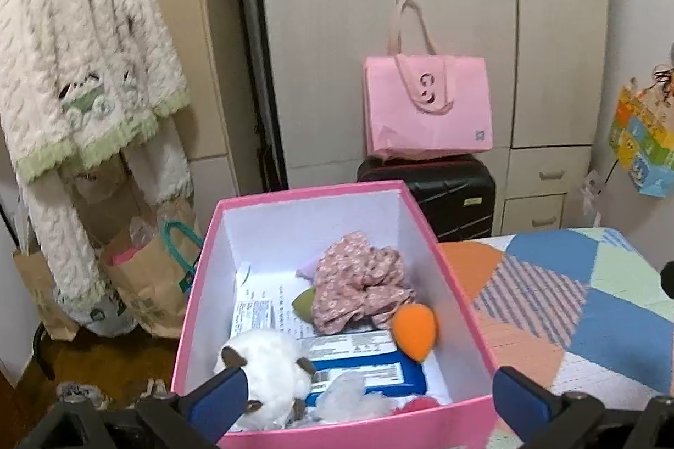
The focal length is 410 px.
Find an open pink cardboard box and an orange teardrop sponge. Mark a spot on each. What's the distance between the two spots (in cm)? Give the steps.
Open pink cardboard box: pixel (362, 444), depth ≈ 22.0 cm
Orange teardrop sponge: pixel (413, 324), depth ≈ 34.9 cm
Gap in the image plane ≈ 7.0 cm
Depth gap = 34.9 − 22.0 = 12.9 cm
Straight-line distance = √(gap in the image plane² + depth gap²) = √(7.0² + 12.9²) = 14.7 cm
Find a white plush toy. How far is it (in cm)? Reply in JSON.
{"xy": [268, 370], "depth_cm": 28.0}
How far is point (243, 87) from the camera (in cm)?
116.1
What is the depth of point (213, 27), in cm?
94.4
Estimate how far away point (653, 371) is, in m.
0.33
